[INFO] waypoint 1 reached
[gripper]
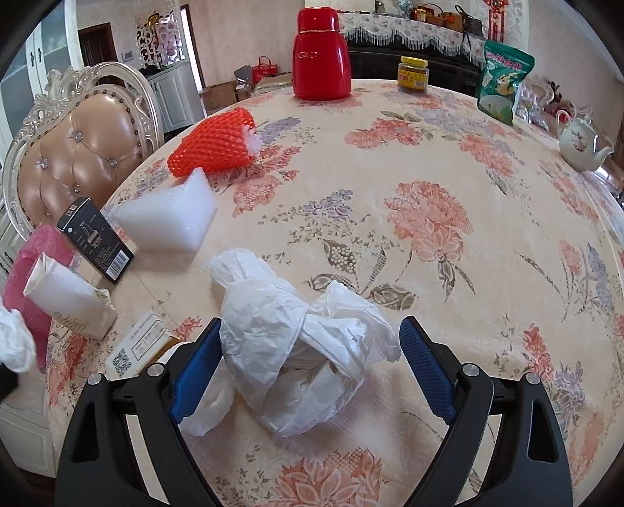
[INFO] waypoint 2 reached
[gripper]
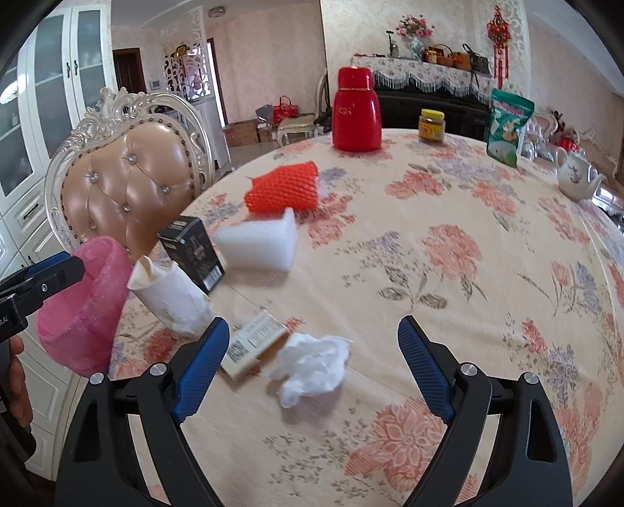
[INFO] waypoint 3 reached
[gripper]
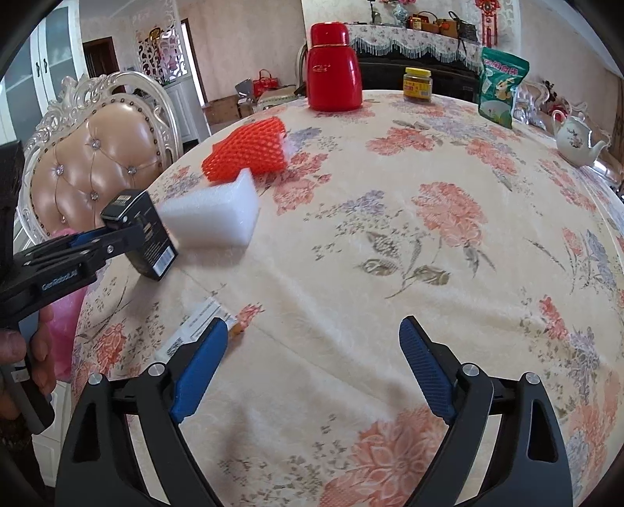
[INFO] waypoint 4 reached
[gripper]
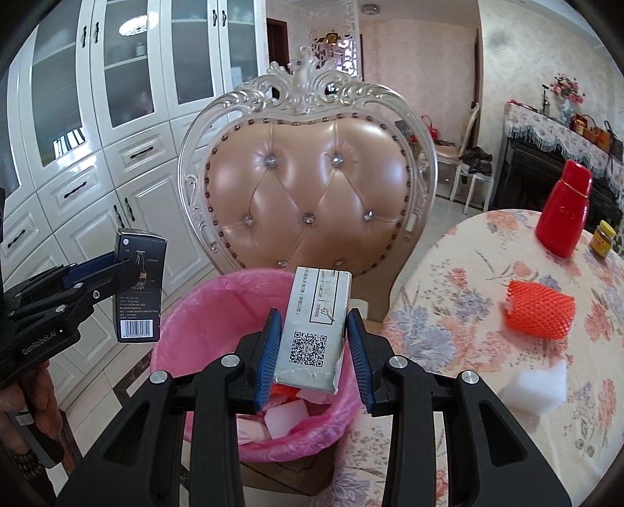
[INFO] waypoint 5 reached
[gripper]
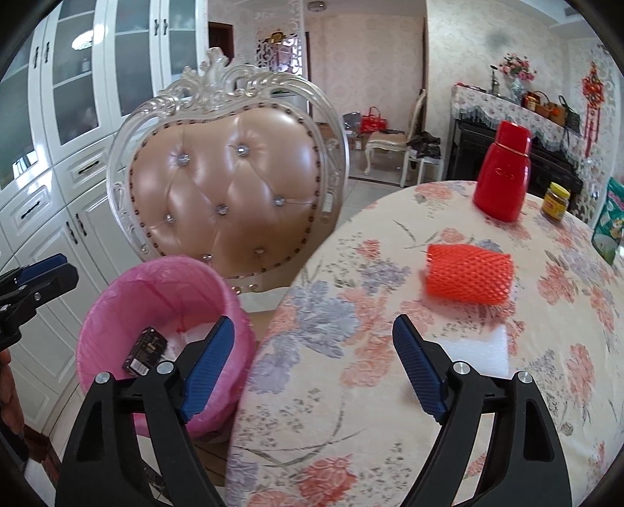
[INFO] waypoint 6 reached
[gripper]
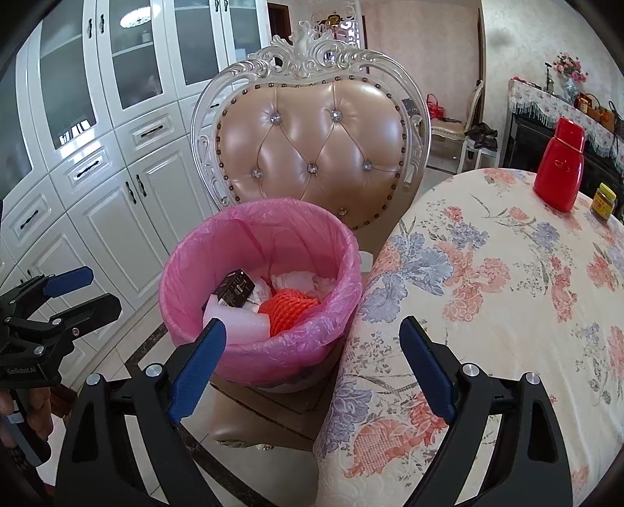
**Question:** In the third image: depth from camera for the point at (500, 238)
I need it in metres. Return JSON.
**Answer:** {"answer_m": 0.196}

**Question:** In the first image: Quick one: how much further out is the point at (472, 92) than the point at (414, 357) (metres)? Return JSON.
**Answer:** {"answer_m": 1.435}

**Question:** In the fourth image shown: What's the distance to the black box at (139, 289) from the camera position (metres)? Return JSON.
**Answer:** {"answer_m": 0.141}

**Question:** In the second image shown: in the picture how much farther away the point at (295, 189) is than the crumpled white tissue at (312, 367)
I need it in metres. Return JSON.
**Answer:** {"answer_m": 0.190}

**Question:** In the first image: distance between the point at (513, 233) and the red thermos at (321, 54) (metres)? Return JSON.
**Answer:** {"answer_m": 0.479}

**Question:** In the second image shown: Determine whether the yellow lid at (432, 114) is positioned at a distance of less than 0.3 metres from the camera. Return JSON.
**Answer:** {"answer": false}

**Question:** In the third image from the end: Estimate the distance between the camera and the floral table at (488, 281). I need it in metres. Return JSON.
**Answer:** {"answer_m": 0.330}

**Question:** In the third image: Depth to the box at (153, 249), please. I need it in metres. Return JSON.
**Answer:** {"answer_m": 0.192}

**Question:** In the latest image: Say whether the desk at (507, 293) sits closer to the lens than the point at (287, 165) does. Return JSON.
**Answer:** {"answer": true}

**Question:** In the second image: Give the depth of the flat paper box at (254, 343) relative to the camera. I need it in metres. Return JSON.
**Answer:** {"answer_m": 0.195}

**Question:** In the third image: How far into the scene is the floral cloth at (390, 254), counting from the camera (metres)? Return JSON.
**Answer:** {"answer_m": 0.198}

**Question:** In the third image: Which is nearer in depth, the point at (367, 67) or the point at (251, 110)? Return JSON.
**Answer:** {"answer": "point at (367, 67)"}

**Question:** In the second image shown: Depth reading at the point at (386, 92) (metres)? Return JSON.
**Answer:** {"answer_m": 1.788}

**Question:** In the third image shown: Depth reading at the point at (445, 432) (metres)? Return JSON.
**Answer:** {"answer_m": 0.101}

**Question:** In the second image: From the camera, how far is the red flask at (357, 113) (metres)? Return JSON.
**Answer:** {"answer_m": 0.516}

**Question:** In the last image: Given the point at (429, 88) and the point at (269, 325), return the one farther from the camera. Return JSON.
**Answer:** {"answer": "point at (429, 88)"}

